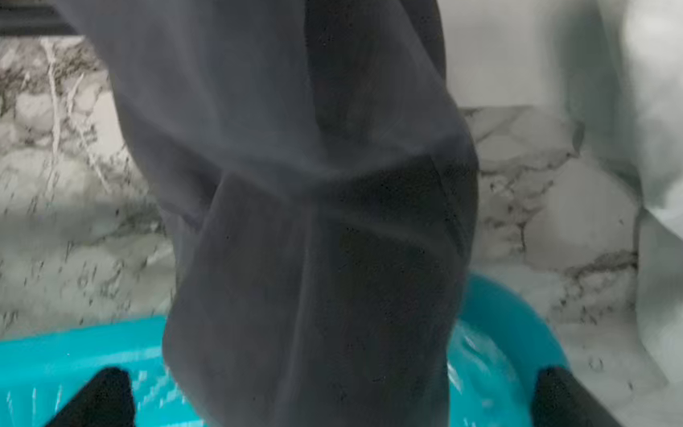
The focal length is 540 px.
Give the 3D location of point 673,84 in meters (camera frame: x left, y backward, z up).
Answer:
(-0.099, -0.158, 0.037)

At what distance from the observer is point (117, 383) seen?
0.097 metres

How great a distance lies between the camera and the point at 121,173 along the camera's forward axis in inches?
12.65

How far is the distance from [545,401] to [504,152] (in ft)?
0.630

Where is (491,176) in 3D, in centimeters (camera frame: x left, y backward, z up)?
(-7.6, -27.7, 1.9)

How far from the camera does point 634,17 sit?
0.491ft

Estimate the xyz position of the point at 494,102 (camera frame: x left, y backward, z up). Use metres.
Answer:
(-0.075, -0.259, 0.052)

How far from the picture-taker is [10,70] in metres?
0.350

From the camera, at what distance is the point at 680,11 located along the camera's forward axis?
0.139 m

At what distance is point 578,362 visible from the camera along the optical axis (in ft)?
0.845

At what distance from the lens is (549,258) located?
0.266 meters

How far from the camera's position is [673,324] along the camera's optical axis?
244 millimetres

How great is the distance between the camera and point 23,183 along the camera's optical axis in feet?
1.097
